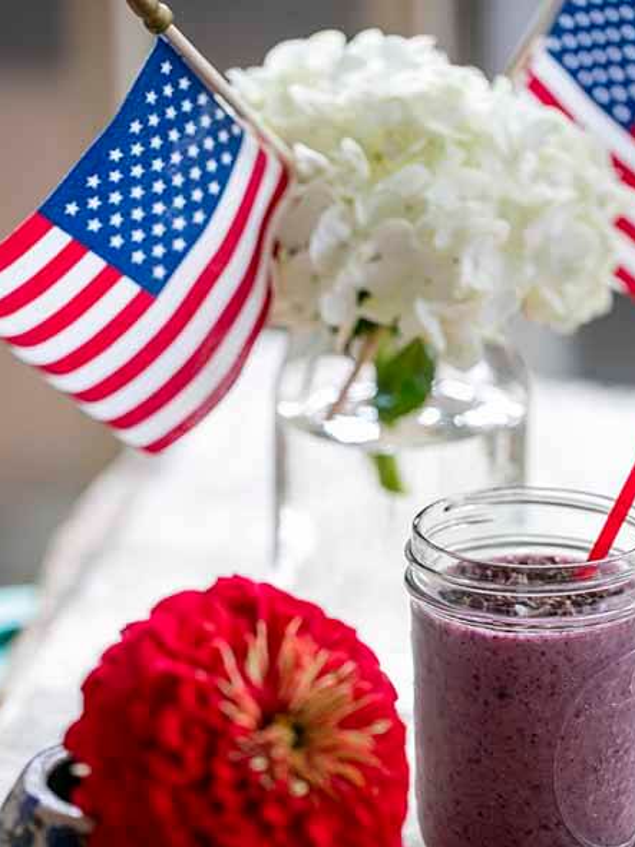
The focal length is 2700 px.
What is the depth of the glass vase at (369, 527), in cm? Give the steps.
Edge pixels: (295, 335), (385, 659)
True size ≈ 14.4 cm
Size in the image = √((385 - 295)² + (659 - 335)²) = 336 px
Depth = focal length · true size / size in the image = 2700 · 14.4 / 336 = 115.7 cm
